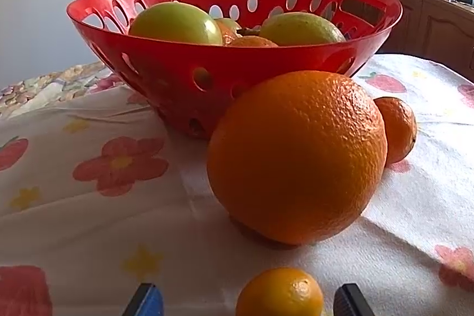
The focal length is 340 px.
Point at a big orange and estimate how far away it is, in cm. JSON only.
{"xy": [297, 151], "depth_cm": 12.6}
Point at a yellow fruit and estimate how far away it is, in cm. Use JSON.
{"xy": [279, 309], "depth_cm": 11.9}
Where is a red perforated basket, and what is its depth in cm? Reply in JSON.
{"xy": [189, 83], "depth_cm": 16.8}
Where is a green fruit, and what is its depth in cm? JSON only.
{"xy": [168, 20], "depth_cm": 15.7}
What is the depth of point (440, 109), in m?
0.29
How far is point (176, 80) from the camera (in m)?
0.17
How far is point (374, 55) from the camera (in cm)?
39.1
